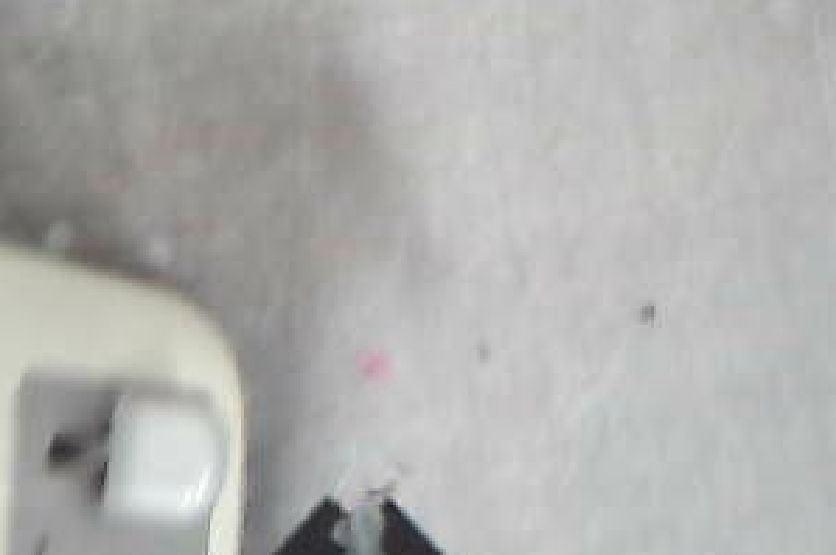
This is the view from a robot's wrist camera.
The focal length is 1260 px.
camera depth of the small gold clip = not in view
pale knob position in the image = 152,455
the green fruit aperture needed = not found
